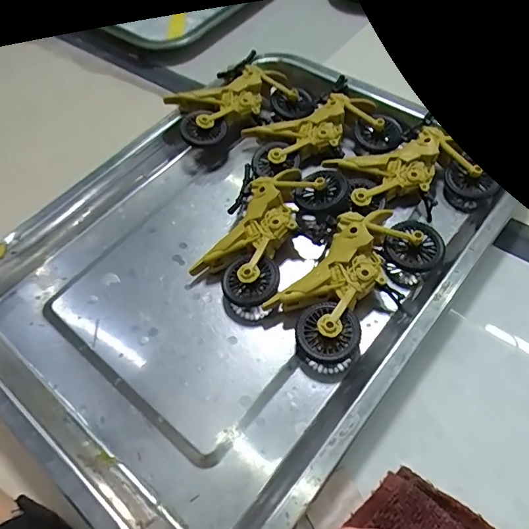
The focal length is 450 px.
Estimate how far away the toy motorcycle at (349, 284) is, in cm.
28.9
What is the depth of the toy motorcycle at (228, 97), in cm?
38.3
